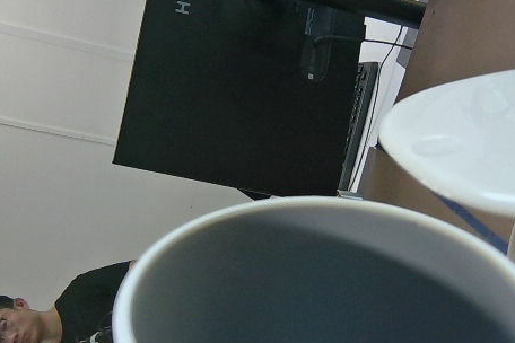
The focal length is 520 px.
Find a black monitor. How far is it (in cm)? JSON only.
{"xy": [230, 107], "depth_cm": 72.1}
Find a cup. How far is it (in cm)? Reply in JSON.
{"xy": [288, 318], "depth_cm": 14.6}
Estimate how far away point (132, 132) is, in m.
0.684
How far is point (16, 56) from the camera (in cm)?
245.4
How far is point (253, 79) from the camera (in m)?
0.731
